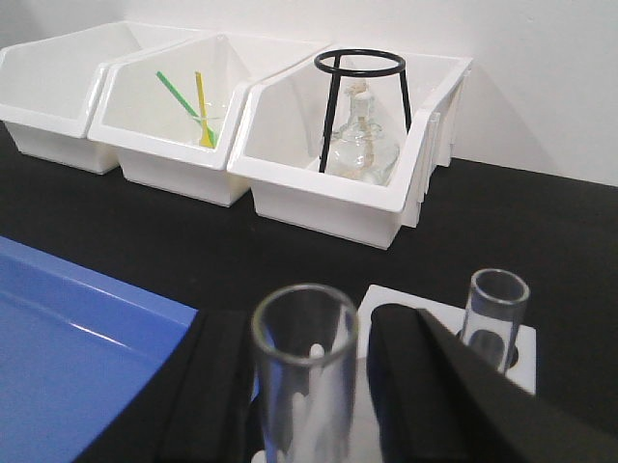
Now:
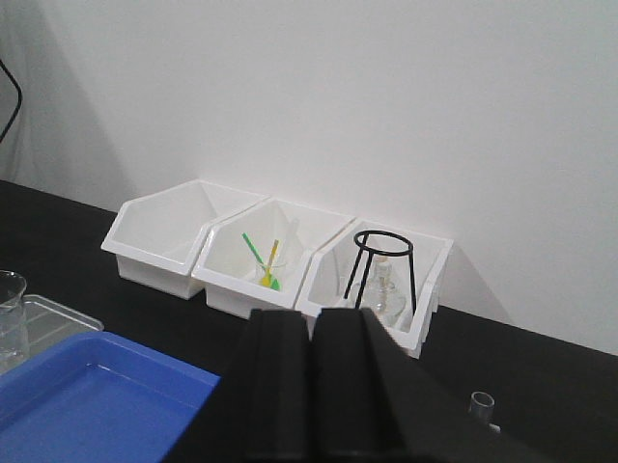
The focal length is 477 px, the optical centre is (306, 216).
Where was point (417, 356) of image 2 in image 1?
[413, 224]
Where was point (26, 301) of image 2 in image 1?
out of view
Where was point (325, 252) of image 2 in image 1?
[270, 83]
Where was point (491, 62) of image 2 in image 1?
out of view
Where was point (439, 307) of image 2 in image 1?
[453, 159]
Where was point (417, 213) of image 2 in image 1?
[418, 23]
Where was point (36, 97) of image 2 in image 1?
out of view
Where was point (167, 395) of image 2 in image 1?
[26, 301]
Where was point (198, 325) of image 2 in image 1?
[107, 205]
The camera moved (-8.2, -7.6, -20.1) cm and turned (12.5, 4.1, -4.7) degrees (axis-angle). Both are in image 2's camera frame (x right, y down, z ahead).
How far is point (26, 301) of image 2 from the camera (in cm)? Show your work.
Match in image 1: out of view, so can't triangulate
Estimated depth ≈ 64.9 cm
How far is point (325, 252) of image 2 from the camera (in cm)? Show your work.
Match in image 1: (270, 83)
Lens distortion: small
Without the rotation = (270, 83) rotated by (-12.5, -4.1, 4.7) degrees = (244, 186)
Shift in x = 244 - 325 = -81 px
Pixels from centre = 244 - 306 = -62 px
Depth = (focal length · move right - pixels from centre · move ahead) / shift = (477 · (-8.2) - (-62) · (-20.1)) / (-81) = (-3911.4 - 1246.2) / (-81) = -5157.6 / (-81) = 63.7 cm
